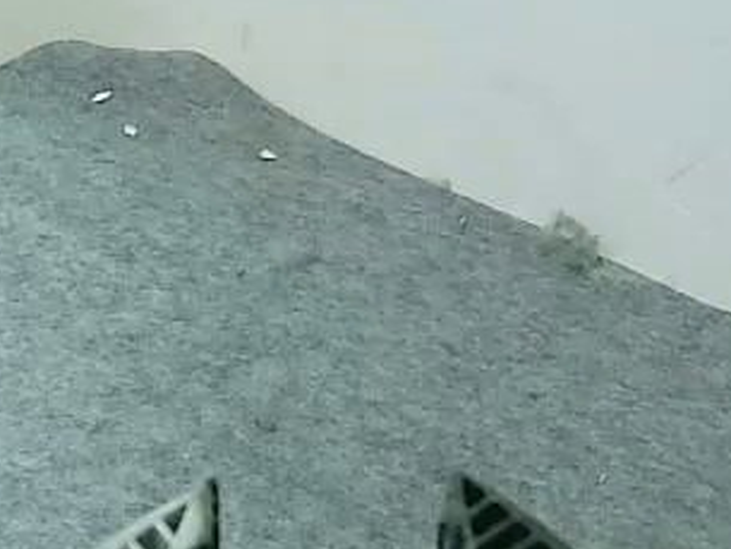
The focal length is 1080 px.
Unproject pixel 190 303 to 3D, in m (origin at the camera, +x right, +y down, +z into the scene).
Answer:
(-0.062, 0.010, 0.383)

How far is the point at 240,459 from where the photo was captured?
1.049 ft

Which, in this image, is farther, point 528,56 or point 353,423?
point 528,56

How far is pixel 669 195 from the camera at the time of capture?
491 mm

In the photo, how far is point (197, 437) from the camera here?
0.325 meters

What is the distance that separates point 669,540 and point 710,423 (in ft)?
0.219

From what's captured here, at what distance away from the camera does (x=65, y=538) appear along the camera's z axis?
0.932 feet

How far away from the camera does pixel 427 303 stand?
40.7cm

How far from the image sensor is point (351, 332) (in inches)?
15.06

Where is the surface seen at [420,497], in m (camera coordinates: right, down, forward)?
(0.016, 0.066, 0.318)

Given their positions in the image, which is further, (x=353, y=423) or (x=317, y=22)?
(x=317, y=22)

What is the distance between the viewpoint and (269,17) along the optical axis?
1.859 ft

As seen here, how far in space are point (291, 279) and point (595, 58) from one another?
183 millimetres

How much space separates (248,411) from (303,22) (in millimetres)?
278

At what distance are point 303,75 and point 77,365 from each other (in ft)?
0.864

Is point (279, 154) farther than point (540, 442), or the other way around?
point (279, 154)

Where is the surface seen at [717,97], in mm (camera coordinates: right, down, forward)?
(148, -74, 467)

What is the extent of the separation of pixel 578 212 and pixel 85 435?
10.84 inches

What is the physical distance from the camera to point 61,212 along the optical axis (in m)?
0.420

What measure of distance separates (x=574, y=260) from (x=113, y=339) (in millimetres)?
196

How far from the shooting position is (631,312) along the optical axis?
0.428m
